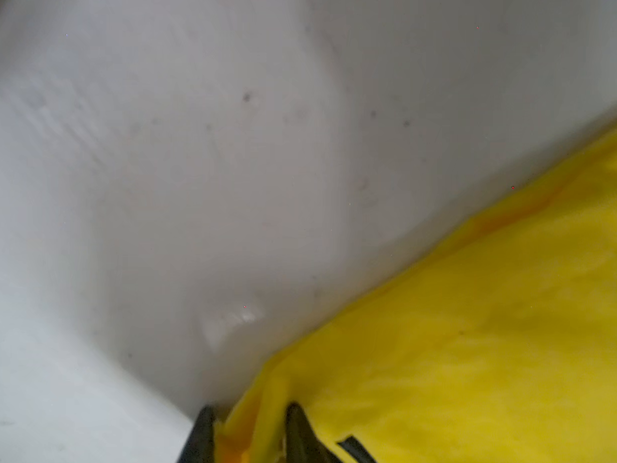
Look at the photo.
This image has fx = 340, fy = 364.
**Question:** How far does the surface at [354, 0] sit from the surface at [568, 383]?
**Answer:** Around 4.1 in

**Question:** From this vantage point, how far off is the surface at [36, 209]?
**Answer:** Around 2.2 in

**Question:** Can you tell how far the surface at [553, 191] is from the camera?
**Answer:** Around 3.1 in

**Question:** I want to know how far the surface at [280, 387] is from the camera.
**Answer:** Around 3.3 in

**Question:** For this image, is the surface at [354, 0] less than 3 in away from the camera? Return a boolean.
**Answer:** True

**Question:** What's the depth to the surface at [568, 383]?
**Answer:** Around 4.0 in

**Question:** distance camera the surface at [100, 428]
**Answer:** Around 3.4 in

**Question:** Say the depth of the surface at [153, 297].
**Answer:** Around 2.8 in

